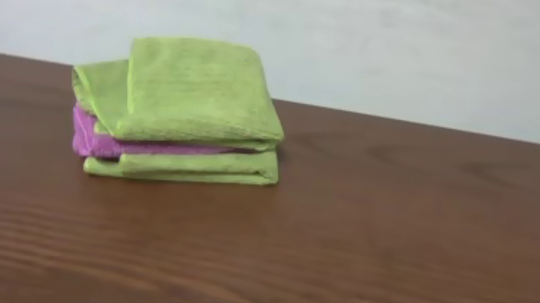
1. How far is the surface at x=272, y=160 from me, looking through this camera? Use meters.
Roughly 0.446 meters from the viewpoint.
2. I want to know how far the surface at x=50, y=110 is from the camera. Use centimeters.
Around 54.0 centimeters.
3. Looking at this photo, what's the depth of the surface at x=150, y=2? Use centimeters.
63.8 centimeters or so.
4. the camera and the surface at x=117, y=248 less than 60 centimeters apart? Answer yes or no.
yes
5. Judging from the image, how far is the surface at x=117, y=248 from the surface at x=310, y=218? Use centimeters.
Roughly 15.3 centimeters.
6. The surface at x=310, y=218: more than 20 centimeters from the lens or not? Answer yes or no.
yes
